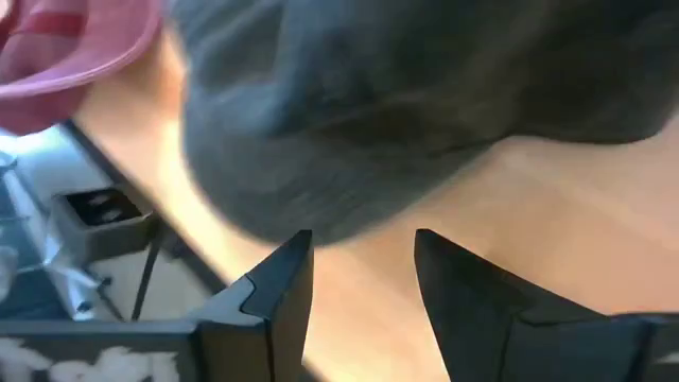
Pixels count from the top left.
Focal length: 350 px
* **the hat at [354, 94] distance (gripper tips):** 59 millimetres
